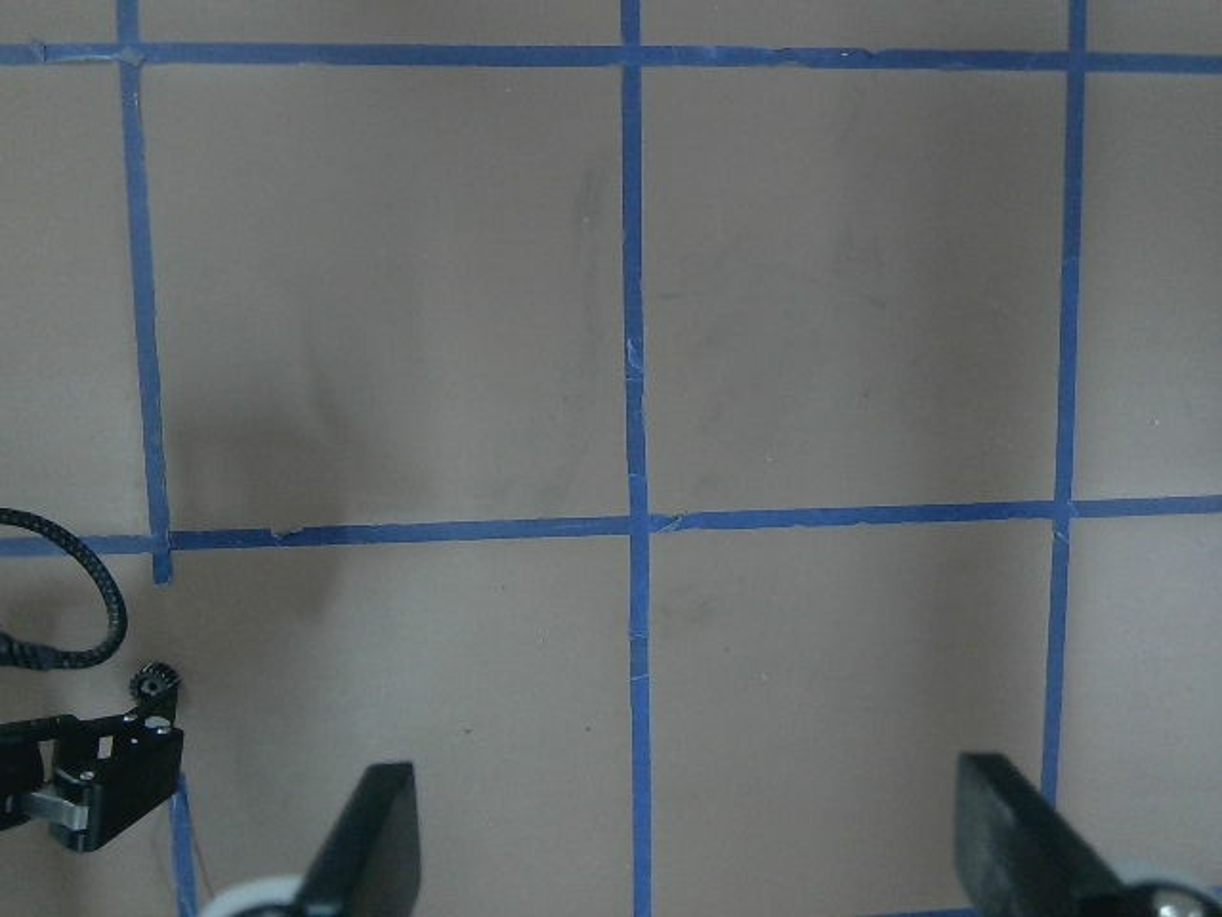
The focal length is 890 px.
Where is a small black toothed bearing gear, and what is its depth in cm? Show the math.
Pixel: (155, 679)
Opposite edges: (130, 692), (172, 669)
Span in pixels = √((172 − 130)² + (692 − 669)²) = 48 px
Physical span ≈ 2.5 cm
Depth = focal length × physical span ÷ span in pixels = 890 × 2.5 ÷ 48 = 46.4 cm
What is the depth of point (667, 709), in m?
0.49
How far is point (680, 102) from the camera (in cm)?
45.2
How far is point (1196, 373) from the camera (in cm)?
49.4
